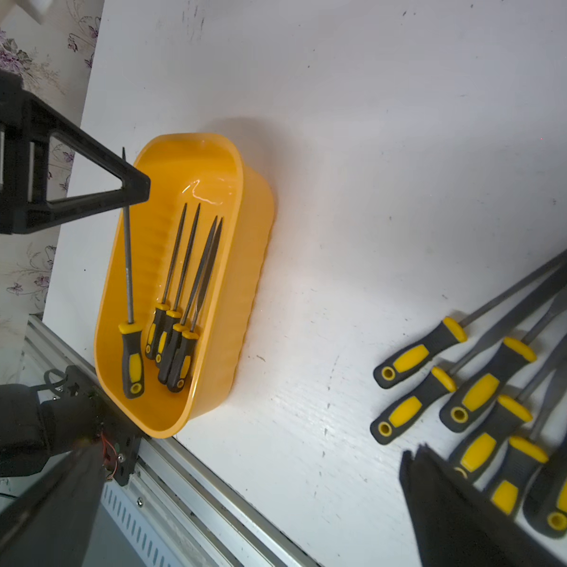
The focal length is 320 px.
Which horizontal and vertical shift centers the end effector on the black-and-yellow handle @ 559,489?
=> Right: 15.8 centimeters; down: 7.1 centimeters
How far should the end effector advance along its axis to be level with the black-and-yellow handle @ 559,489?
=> ~3.8 centimeters
